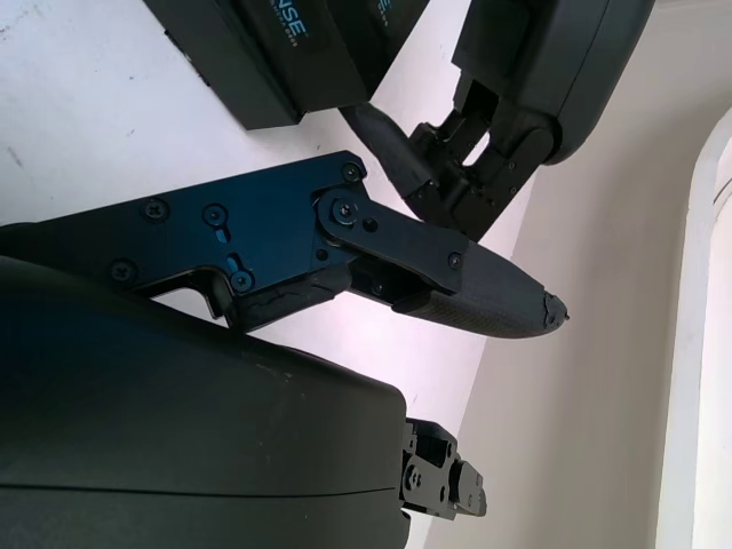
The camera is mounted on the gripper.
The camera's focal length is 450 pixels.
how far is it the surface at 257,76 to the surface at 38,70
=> Roughly 0.079 meters.
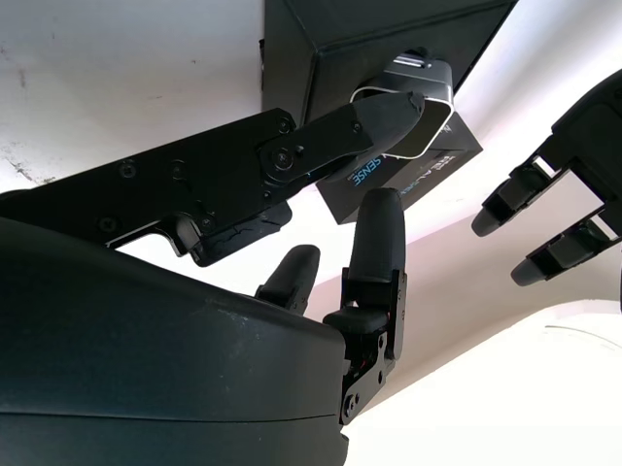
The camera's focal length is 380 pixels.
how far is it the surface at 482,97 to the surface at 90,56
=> Roughly 0.275 meters.
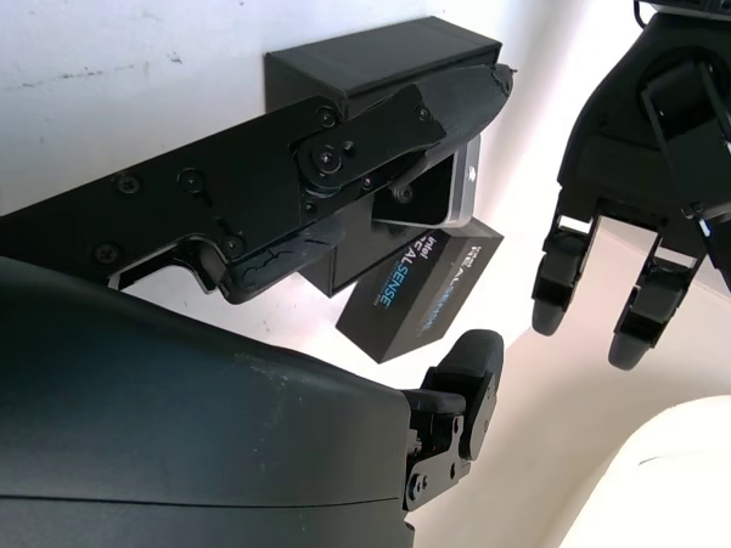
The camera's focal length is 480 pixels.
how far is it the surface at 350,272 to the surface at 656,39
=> Roughly 0.157 meters.
